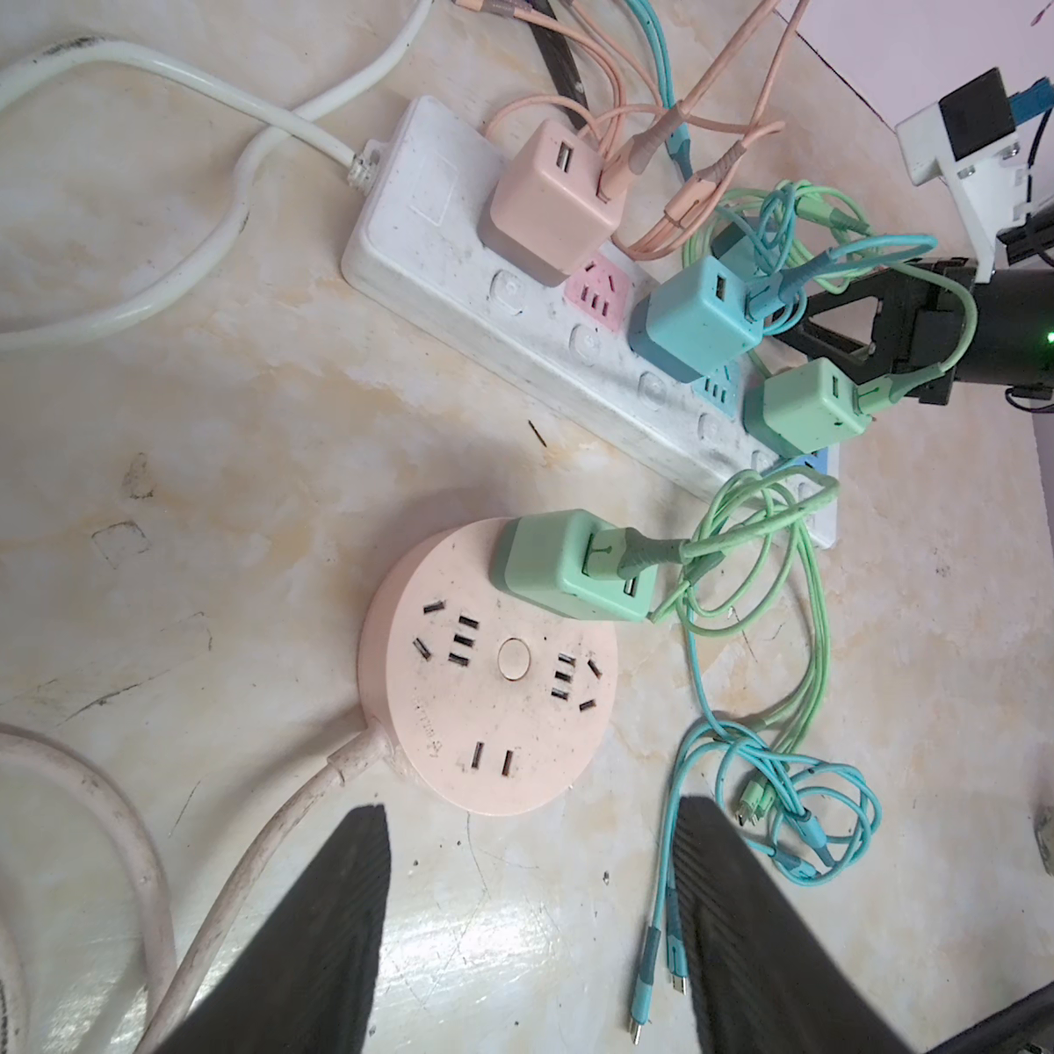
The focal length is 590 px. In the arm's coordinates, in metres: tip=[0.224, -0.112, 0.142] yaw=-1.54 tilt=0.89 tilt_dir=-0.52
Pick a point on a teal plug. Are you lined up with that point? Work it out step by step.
Teal plug: at (690, 327)
Going straight down, the gripper lands at: (329, 752)
Error right in the image ~ 0.128 m
Error up in the image ~ 0.158 m
Image right, in the arm's axes = (cos(yaw), sin(yaw)) = (cos(-1.54), sin(-1.54)) = (0.031, -1.000)
Image up, in the arm's axes = (-sin(yaw), cos(yaw)) = (1.000, 0.031)
Move = error right * image right + error up * image up = 0.128 * (0.031, -1.000) + 0.158 * (1.000, 0.031) = (0.162, -0.123) m
Goal = tip + move = (0.224, -0.112) + (0.162, -0.123) = (0.386, -0.235) m
Length of the move = sqrt(0.162**2 + (-0.123)**2) = 0.203 m
Lined up (within 0.02 m)? 0.203 >= 0.02, so no
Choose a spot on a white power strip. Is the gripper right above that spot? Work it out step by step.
White power strip: at (545, 335)
Going straight down, the gripper lands at: (329, 752)
Error right in the image ~ 0.074 m
Error up in the image ~ 0.154 m
Image right, in the arm's axes = (cos(yaw), sin(yaw)) = (cos(-1.54), sin(-1.54)) = (0.031, -1.000)
Image up, in the arm's axes = (-sin(yaw), cos(yaw)) = (1.000, 0.031)
Move = error right * image right + error up * image up = 0.074 * (0.031, -1.000) + 0.154 * (1.000, 0.031) = (0.156, -0.069) m
Goal = tip + move = (0.224, -0.112) + (0.156, -0.069) = (0.380, -0.181) m
Length of the move = sqrt(0.156**2 + (-0.069)**2) = 0.171 m
Lined up (within 0.02 m)? 0.171 >= 0.02, so no
